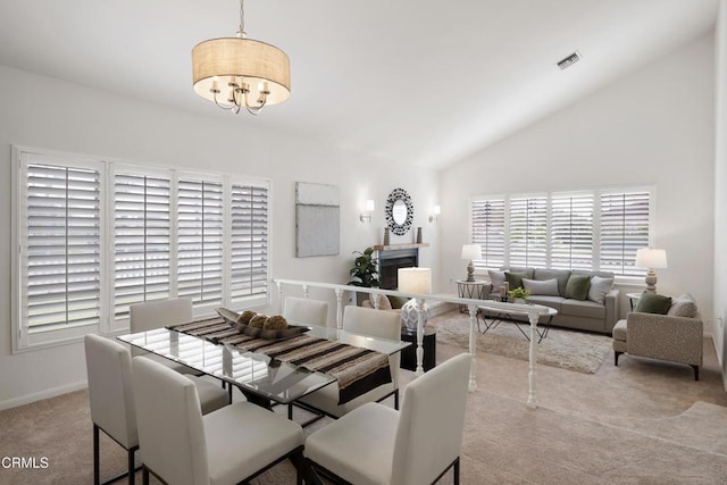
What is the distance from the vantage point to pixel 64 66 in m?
3.10

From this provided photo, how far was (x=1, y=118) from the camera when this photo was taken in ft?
9.78

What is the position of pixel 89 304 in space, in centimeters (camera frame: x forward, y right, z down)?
(341, -232, 53)

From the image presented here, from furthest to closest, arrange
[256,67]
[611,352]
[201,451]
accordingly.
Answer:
[611,352] > [256,67] > [201,451]

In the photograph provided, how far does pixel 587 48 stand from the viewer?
4828 millimetres

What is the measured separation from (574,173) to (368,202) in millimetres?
3436

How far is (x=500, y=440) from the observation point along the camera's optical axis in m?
2.54

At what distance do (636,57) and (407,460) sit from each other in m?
6.42

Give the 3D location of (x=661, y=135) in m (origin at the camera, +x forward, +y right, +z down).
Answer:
(5.83, 4.30, -1.54)

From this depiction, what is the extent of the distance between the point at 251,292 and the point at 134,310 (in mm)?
1784

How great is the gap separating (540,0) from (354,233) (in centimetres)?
356

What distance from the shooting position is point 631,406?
3.32 metres

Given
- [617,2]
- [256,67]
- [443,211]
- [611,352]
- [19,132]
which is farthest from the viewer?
[443,211]

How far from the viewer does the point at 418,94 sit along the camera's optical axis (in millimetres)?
4855

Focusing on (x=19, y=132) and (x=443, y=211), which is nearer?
(x=19, y=132)

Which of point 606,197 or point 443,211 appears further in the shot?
point 443,211

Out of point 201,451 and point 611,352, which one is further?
point 611,352

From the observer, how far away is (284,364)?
2035mm

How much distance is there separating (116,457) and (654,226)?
22.6ft

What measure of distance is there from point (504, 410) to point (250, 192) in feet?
11.0

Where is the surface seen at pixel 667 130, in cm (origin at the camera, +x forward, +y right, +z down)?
(579, 436, -161)

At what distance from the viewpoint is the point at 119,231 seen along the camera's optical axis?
3.57m

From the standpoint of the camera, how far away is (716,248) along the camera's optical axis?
5.07m
